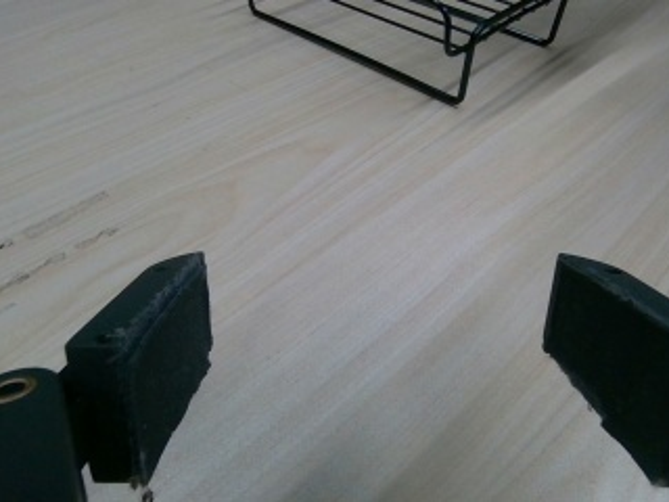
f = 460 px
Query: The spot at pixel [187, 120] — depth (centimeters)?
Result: about 26.5 centimeters
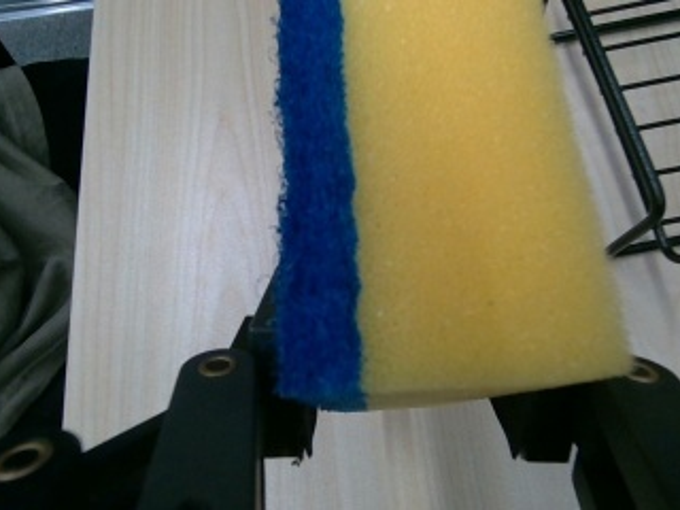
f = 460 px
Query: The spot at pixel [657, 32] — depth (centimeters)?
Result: about 21.0 centimeters
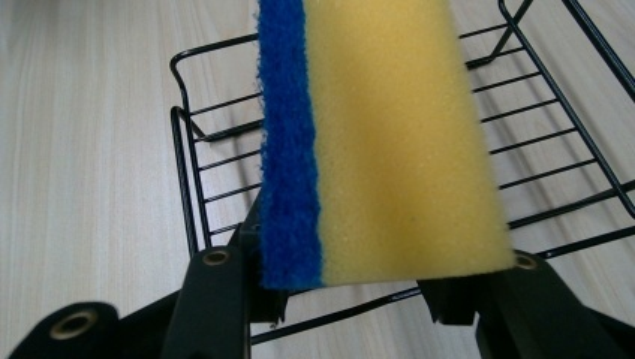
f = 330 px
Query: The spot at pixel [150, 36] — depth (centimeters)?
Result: about 25.3 centimeters
